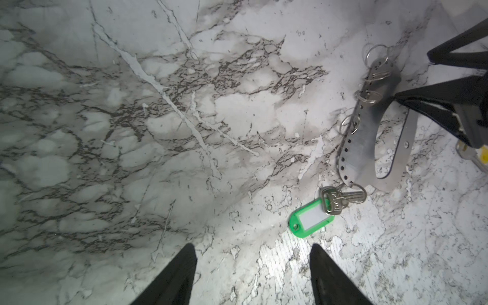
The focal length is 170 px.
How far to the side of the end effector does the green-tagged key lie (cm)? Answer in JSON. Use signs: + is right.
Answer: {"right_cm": 6}
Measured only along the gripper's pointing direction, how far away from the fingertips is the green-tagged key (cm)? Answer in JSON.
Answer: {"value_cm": 6}
